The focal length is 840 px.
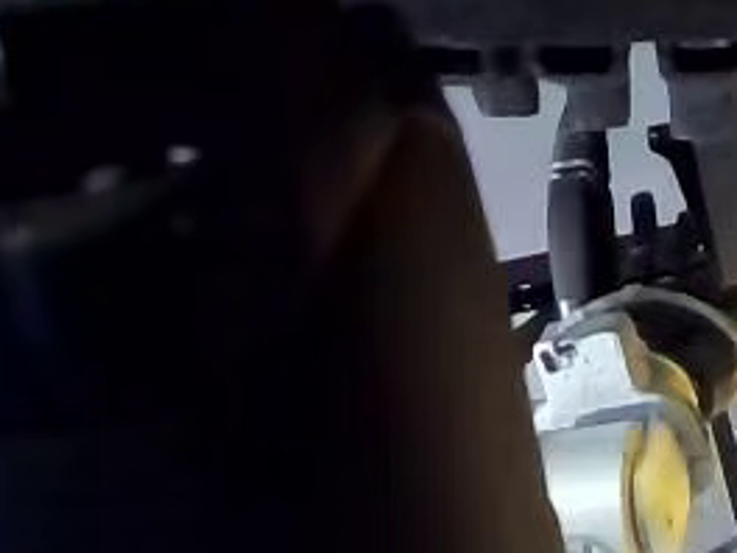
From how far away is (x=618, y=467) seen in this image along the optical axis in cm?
30.0

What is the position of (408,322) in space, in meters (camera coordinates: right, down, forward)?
(0.003, 0.003, 0.057)

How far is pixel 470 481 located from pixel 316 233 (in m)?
0.022

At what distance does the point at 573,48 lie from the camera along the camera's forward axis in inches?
4.19

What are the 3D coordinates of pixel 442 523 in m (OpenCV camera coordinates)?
(0.005, 0.017, 0.060)

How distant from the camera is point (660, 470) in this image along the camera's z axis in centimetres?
31.3

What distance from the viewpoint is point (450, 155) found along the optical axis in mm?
64

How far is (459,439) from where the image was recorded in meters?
0.061

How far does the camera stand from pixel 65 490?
0.170ft

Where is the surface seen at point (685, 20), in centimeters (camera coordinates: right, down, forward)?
(2.6, -2.1, 6.6)

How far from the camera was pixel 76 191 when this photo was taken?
50 mm

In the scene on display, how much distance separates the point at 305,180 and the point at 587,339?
299 millimetres

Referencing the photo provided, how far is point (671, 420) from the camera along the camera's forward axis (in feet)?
1.061

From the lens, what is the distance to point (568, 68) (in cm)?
11.4
